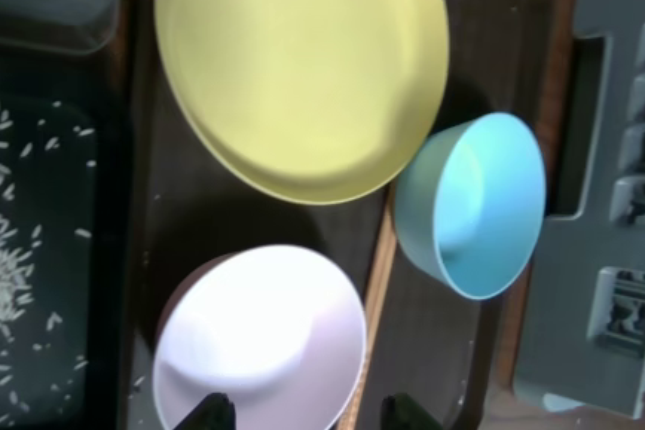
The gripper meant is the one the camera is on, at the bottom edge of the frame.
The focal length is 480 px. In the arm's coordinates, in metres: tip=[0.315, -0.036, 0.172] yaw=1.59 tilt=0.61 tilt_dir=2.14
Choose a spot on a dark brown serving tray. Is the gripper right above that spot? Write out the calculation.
Dark brown serving tray: pixel (205, 217)
Spot straight below the gripper: (132, 274)
Offset right in the image ≈ 0.044 m
Offset up in the image ≈ 0.023 m
Image right, in the arm's axes = (cos(yaw), sin(yaw)) = (cos(1.59), sin(1.59)) = (-0.019, 1.000)
Image up, in the arm's axes = (-sin(yaw), cos(yaw)) = (-1.000, -0.019)
Move = offset right × image right + offset up × image up = 0.044 × (-0.019, 1.000) + 0.023 × (-1.000, -0.019) = (-0.024, 0.044) m
Goal = tip + move = (0.315, -0.036) + (-0.024, 0.044) = (0.291, 0.008) m
Distance to move = √((-0.024)² + 0.044²) = 0.050 m
Lined up (within 0.02 m)? 0.050 ≥ 0.02, so no
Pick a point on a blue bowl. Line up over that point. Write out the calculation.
Blue bowl: pixel (470, 185)
Spot straight below the gripper: (132, 274)
Offset right in the image ≈ 0.247 m
Offset up in the image ≈ 0.040 m
Image right, in the arm's axes = (cos(yaw), sin(yaw)) = (cos(1.59), sin(1.59)) = (-0.019, 1.000)
Image up, in the arm's axes = (-sin(yaw), cos(yaw)) = (-1.000, -0.019)
Move = offset right × image right + offset up × image up = 0.247 × (-0.019, 1.000) + 0.040 × (-1.000, -0.019) = (-0.045, 0.246) m
Goal = tip + move = (0.315, -0.036) + (-0.045, 0.246) = (0.270, 0.210) m
Distance to move = √((-0.045)² + 0.246²) = 0.250 m
Lined up already (within 0.02 m)? 0.250 ≥ 0.02, so no
